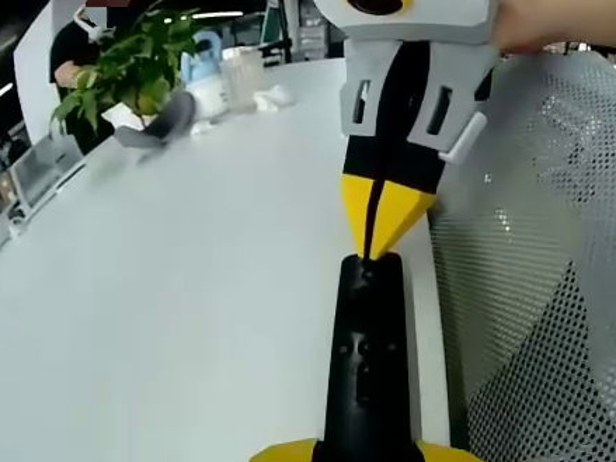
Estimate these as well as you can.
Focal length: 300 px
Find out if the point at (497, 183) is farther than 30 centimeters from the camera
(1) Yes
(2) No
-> 2
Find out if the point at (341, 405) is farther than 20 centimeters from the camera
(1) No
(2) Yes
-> 1
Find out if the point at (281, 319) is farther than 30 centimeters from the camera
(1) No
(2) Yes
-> 1
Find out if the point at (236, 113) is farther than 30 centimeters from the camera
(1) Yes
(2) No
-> 1
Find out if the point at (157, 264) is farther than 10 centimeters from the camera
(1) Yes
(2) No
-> 1
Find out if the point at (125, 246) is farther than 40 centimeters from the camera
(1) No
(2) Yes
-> 1
